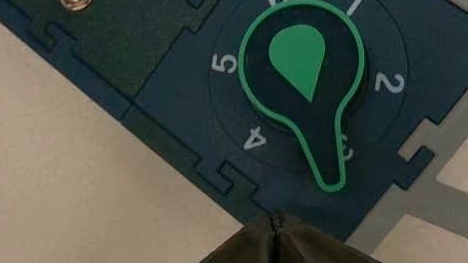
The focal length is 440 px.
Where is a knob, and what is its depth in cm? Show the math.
Position in the image: (303, 81)
Edge pixels: (240, 82), (350, 100)
Span in pixels = sqrt((350 - 240)**2 + (100 - 82)**2) = 111 px
Physical span ~ 3.6 cm
Distance from the camera = focal length * physical span / span in pixels = 440 * 3.6 / 111 = 14.3 cm
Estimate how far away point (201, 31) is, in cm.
17.0
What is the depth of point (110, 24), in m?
0.179
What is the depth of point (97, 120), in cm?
27.9
